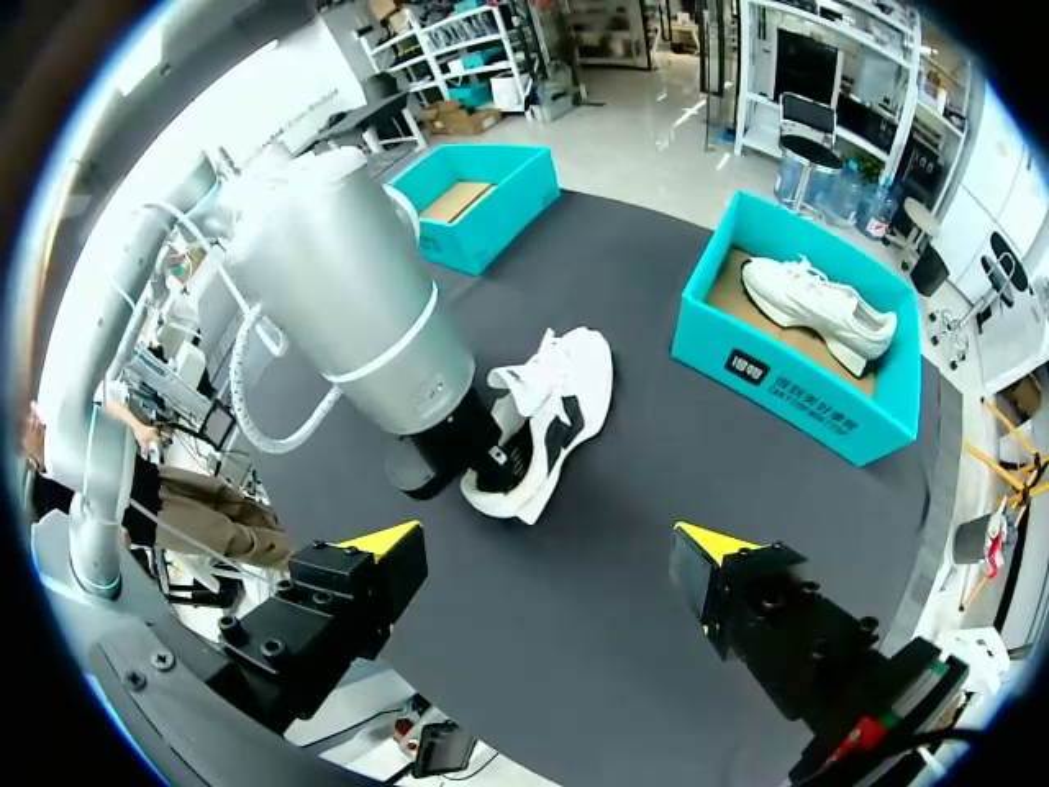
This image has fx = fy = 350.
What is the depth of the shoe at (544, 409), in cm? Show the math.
True size: about 24.7 cm
Edge pixels: (516, 516), (563, 337)
Apparent size = sqrt((563 - 516)^2 + (516 - 337)^2) = 185 px
Depth = focal length * true size / apparent size = 350 * 24.7 / 185 = 46.7 cm
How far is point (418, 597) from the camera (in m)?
0.43
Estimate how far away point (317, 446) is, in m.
0.58
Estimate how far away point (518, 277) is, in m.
0.62
